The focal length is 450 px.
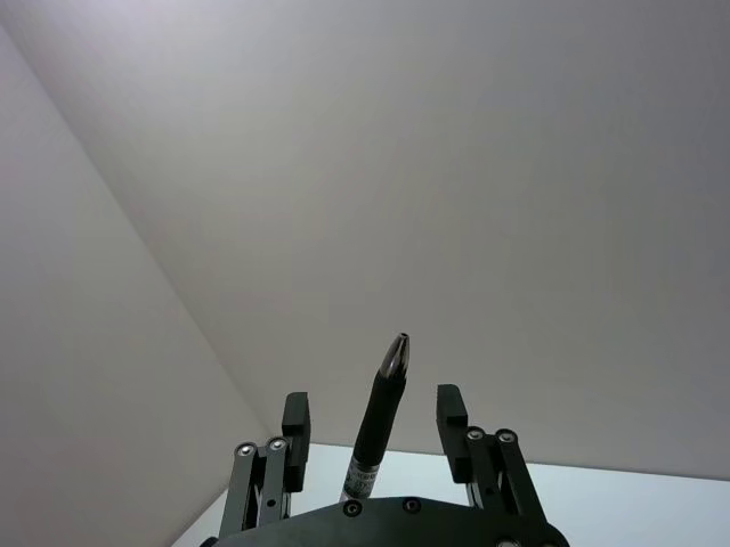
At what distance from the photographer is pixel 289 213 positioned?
0.598 metres

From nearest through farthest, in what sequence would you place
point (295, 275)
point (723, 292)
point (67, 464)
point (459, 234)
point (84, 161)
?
1. point (723, 292)
2. point (459, 234)
3. point (295, 275)
4. point (67, 464)
5. point (84, 161)

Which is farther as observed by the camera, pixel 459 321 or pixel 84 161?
pixel 84 161

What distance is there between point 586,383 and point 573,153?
243mm

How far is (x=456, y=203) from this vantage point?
0.448 meters

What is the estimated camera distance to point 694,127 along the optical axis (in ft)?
1.021

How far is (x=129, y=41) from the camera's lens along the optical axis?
0.614 metres

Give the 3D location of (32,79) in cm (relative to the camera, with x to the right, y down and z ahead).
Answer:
(-59.0, -34.9, 79.6)

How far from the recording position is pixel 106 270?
0.829m

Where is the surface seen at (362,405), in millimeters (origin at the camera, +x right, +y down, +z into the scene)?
(-1, 212, 723)

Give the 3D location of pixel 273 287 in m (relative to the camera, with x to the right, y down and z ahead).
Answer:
(-0.140, 0.022, 0.705)

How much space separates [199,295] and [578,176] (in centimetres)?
70.9

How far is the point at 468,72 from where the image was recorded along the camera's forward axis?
0.380m

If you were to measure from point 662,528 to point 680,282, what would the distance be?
24.4 centimetres

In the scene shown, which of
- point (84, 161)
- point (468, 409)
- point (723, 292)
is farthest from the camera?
point (84, 161)

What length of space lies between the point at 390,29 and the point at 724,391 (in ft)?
1.423

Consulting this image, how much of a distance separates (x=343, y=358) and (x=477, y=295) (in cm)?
27.4

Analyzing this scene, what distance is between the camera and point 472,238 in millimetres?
458

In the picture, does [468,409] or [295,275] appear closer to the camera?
[468,409]

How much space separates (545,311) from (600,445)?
0.175 metres

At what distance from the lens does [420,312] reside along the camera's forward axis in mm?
550

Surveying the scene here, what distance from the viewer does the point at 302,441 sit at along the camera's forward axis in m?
0.156
